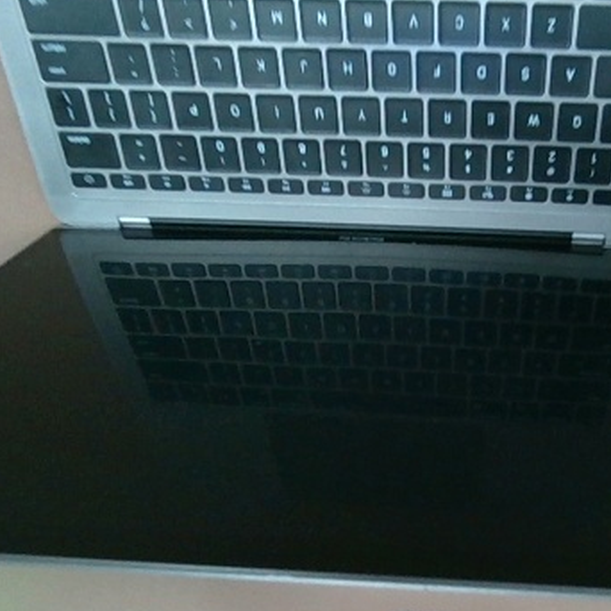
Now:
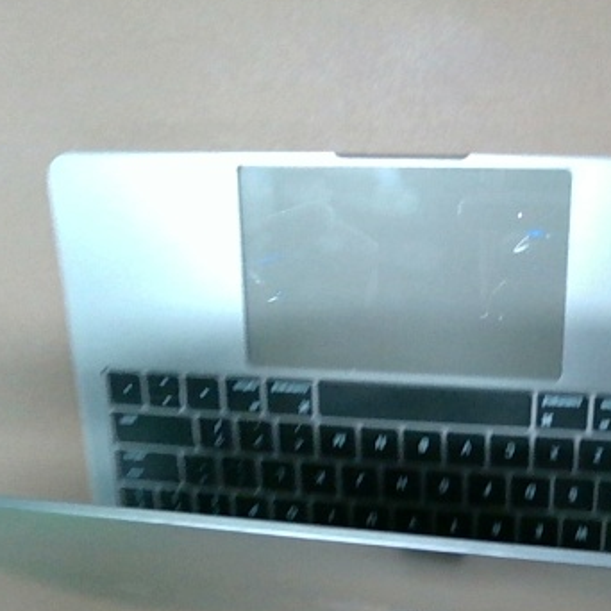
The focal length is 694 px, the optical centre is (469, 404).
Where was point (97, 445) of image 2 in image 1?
[10, 41]
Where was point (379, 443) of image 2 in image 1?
[321, 19]
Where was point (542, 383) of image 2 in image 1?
out of view
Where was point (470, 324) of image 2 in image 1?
out of view
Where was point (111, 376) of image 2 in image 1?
out of view
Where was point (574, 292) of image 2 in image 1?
out of view
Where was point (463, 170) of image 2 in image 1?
out of view
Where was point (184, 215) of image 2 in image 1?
out of view
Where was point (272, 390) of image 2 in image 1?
out of view
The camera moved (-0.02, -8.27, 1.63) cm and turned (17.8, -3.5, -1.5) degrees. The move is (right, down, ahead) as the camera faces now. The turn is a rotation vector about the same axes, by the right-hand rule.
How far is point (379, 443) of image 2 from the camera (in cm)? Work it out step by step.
Same point in image 1: (321, 19)
Lens distortion: small
Corrected for the turn = (321, 19) rotated by (-17.8, 3.5, 1.5) degrees = (385, 266)
Disparity in y = 266 - 443 = -177 px
Pixels from centre = 266 - 404 = -138 px
Depth = (focal length * move down - pixels from centre * move ahead) / disparity = (694 * (-8.27) - (-138) * 1.63) / (-177) = (-5739.38 - (-224.94)) / (-177) = -5514.44 / (-177) = 31.2 cm
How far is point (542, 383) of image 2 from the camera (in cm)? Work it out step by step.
Same point in image 1: out of view, so can't triangulate
Depth ≈ 28.9 cm
